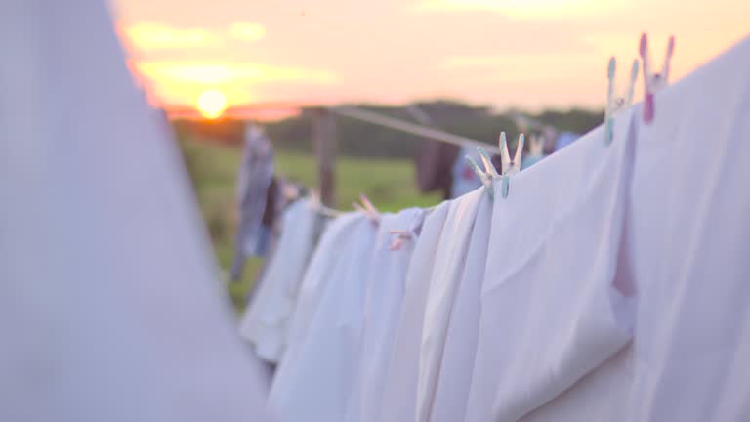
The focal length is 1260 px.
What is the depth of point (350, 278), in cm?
150.4
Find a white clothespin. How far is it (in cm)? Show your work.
Location: (653, 77)
Endpoints: (647, 123), (670, 36)
Size in pixels = √((670 - 647)² + (123 - 36)²) = 90 px
Actual size ≈ 7.5 cm
Depth = focal length × actual size / size in pixels = 1260 × 7.5 / 90 = 105.0 cm
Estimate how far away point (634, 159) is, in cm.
107.8
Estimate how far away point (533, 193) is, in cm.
116.2
